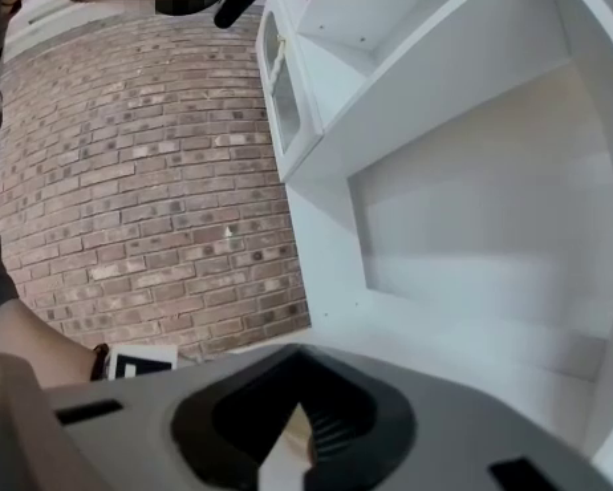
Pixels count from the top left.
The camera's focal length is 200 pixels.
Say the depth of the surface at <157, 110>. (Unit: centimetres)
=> About 59.3 centimetres.
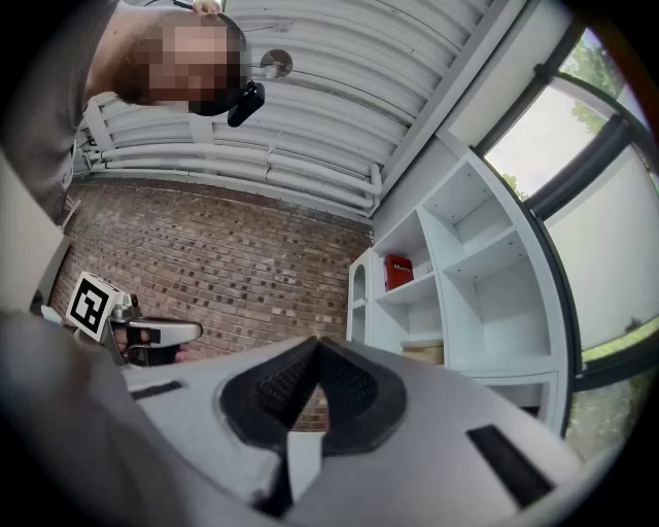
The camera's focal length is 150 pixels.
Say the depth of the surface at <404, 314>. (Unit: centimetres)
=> About 80.9 centimetres.
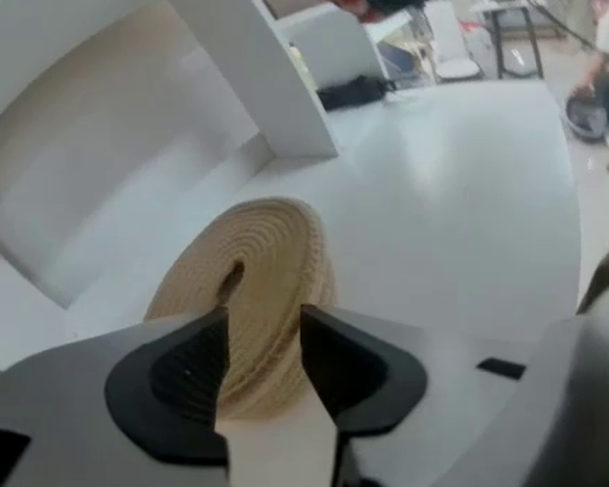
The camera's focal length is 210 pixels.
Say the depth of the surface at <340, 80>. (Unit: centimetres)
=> About 49.1 centimetres.
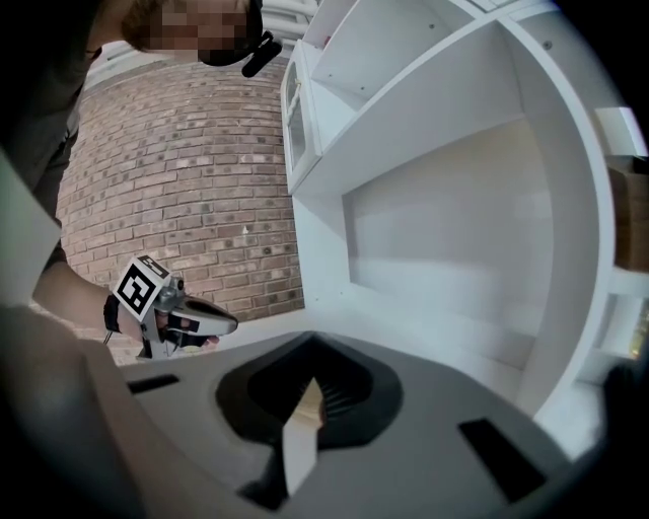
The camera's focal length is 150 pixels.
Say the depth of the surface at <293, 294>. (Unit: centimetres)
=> About 78.5 centimetres.
